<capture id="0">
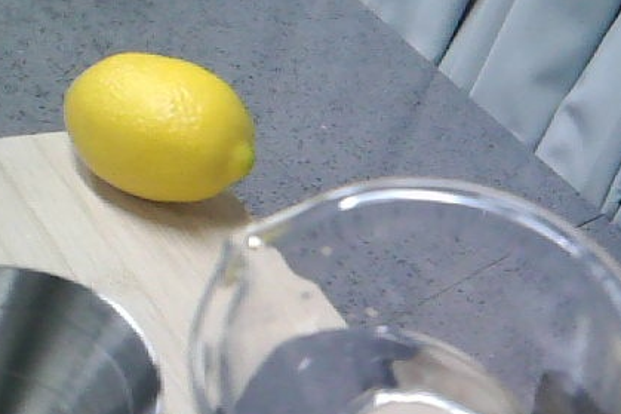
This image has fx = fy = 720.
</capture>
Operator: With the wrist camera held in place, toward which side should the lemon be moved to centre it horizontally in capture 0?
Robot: right
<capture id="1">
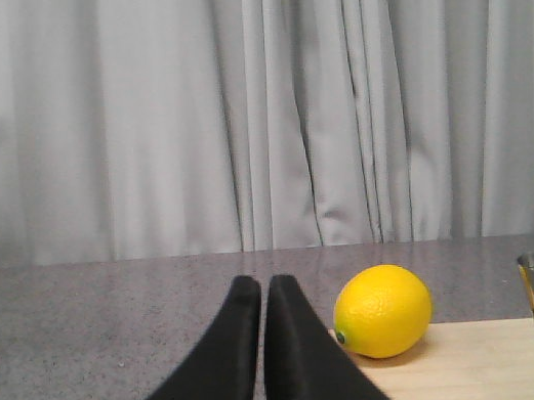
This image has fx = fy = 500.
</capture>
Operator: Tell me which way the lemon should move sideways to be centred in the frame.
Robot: left
